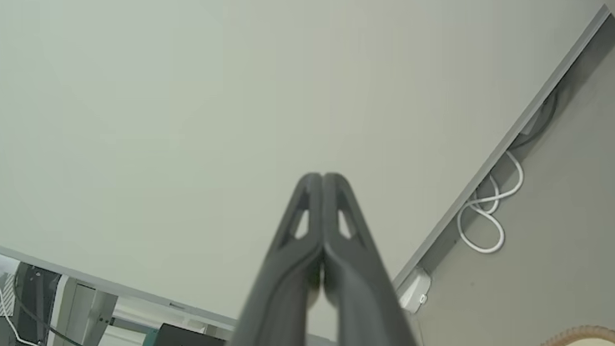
1. Estimate the distance between the camera and the surface at (529, 147).
765 millimeters
2. Estimate the distance between the camera and the surface at (345, 87).
676 millimeters
3. Depth to the surface at (400, 268), please.
890 millimeters
4. From where this photo was taken, how far away is the surface at (349, 38)?
635 millimeters
5. what depth is the surface at (13, 87) at
678 millimeters
